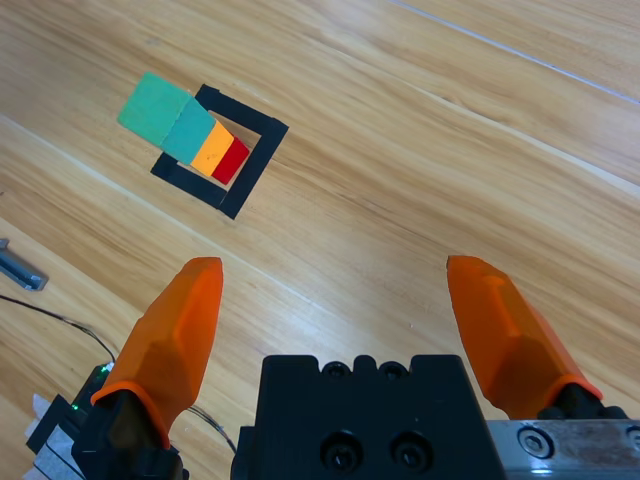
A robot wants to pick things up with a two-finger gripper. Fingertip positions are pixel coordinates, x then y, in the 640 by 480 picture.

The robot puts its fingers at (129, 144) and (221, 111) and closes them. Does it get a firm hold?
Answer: Yes

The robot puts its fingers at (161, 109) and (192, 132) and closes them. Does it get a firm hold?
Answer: No

